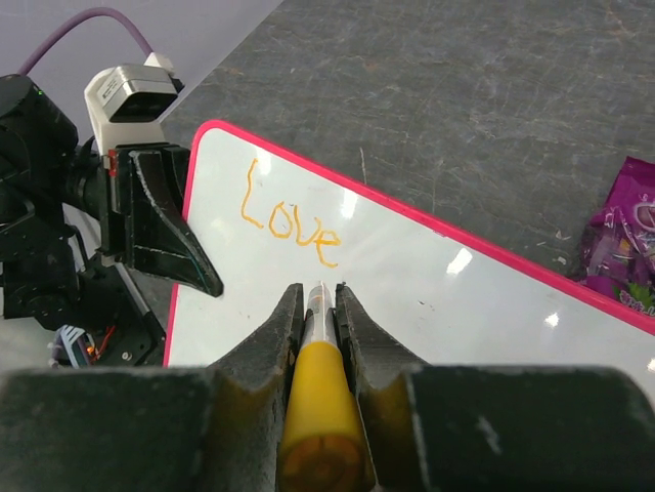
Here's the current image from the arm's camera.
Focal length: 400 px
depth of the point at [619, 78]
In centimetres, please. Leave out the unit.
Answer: 41.0
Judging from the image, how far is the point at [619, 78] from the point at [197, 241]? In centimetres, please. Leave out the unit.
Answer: 45.0
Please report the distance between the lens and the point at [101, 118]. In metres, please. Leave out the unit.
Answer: 0.287
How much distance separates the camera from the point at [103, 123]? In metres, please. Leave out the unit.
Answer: 0.288
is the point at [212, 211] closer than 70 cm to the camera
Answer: yes
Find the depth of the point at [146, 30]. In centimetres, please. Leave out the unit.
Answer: 64.5
